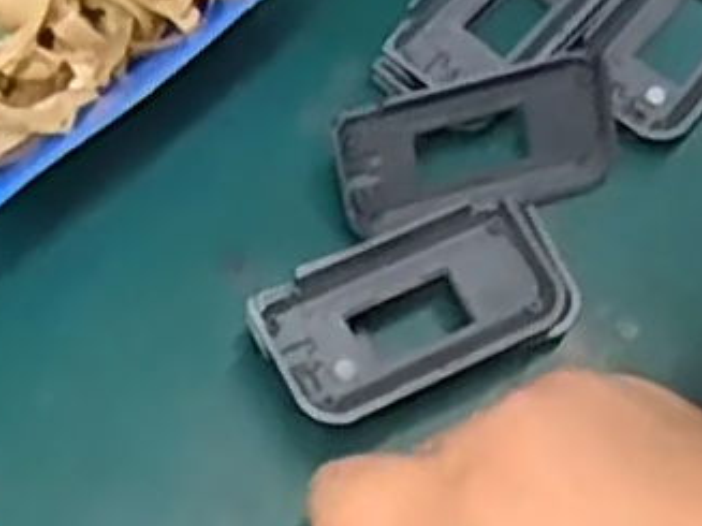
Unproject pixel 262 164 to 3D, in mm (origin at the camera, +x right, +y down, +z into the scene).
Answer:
(-24, -27, 411)

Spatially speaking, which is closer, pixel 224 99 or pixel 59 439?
pixel 59 439

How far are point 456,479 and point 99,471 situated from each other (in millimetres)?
105

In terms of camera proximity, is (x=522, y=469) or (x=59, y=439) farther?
(x=59, y=439)

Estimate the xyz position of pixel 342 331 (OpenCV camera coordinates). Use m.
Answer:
(-0.002, 0.017, 0.369)

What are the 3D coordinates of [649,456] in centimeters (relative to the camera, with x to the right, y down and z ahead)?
(6.2, 4.0, 31.3)

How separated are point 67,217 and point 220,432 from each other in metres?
0.07

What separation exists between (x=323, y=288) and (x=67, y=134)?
74 millimetres

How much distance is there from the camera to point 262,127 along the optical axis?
16.36 inches

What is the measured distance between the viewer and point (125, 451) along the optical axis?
373mm

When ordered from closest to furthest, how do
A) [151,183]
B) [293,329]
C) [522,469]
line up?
1. [522,469]
2. [293,329]
3. [151,183]

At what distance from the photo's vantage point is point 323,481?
33.0cm

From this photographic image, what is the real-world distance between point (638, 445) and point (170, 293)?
0.13m

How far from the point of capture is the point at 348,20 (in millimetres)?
431

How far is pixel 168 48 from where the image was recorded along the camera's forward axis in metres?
0.40

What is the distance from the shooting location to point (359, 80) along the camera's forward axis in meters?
0.42

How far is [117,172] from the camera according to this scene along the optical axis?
15.94 inches

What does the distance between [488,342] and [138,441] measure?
0.299ft

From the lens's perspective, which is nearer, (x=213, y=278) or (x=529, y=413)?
(x=529, y=413)

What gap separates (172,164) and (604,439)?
153 millimetres

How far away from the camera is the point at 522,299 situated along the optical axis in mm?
380

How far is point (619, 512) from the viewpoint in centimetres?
30.3

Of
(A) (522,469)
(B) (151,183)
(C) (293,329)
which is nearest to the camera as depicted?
(A) (522,469)
